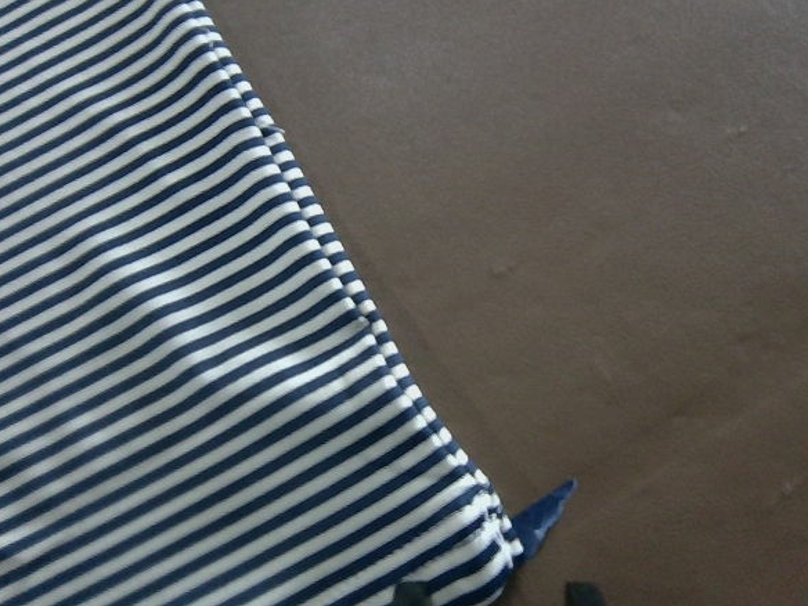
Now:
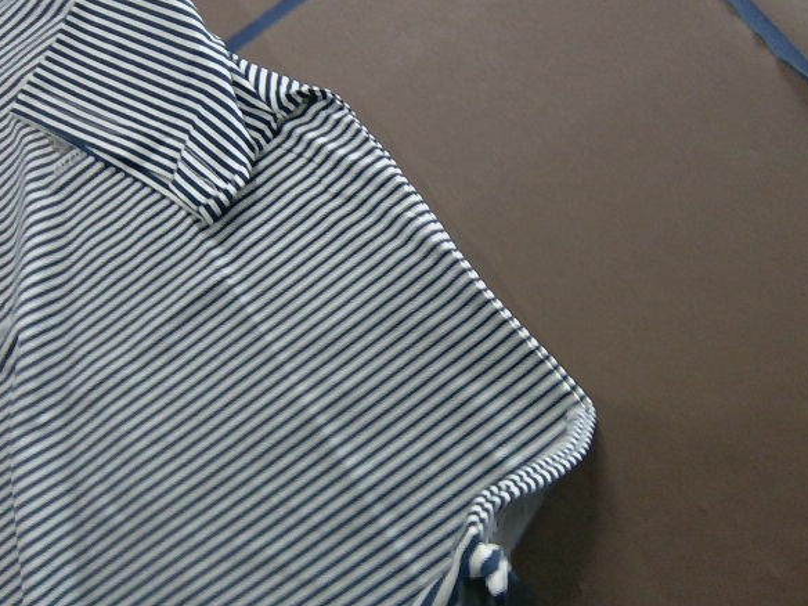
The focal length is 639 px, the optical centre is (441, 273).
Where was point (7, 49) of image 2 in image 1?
out of view
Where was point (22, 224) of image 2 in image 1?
out of view
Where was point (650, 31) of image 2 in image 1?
out of view
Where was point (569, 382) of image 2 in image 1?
moved
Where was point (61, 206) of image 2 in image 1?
out of view
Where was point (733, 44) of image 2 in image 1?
out of view
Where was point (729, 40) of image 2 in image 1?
out of view
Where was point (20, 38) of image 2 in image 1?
out of view
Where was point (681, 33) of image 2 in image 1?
out of view
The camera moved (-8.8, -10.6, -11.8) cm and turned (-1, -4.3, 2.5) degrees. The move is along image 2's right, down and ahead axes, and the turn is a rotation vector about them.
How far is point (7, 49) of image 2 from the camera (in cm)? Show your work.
Match in image 1: out of view, so can't triangulate
Estimated depth ≈ 39.5 cm
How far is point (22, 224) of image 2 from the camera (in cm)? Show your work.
Match in image 1: out of view, so can't triangulate
Estimated depth ≈ 36.5 cm
